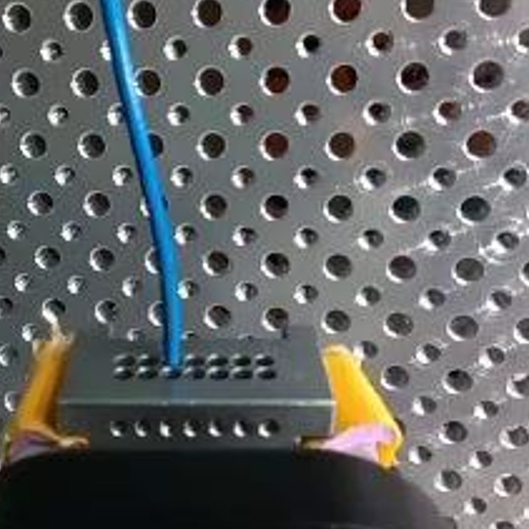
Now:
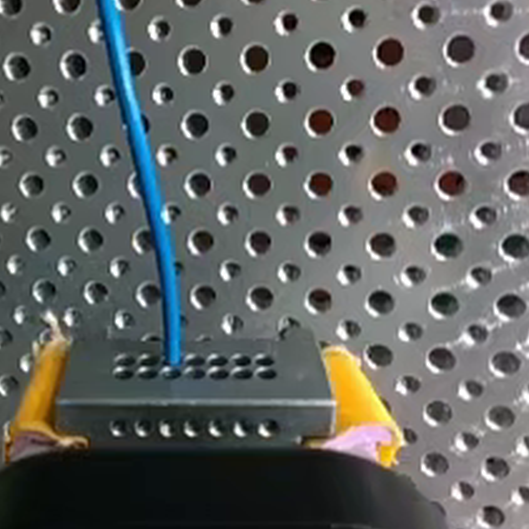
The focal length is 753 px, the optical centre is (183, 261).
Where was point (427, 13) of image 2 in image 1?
out of view
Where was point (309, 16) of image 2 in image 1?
out of view
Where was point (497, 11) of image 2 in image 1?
out of view
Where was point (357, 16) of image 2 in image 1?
out of view
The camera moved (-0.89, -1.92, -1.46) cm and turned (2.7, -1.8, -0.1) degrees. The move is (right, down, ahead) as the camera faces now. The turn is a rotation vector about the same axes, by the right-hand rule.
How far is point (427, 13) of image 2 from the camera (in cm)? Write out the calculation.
Match in image 1: out of view, so can't triangulate
Depth by eye ≈ 22.4 cm
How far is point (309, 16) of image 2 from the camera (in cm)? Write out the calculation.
Match in image 1: out of view, so can't triangulate
Depth by eye ≈ 22.9 cm
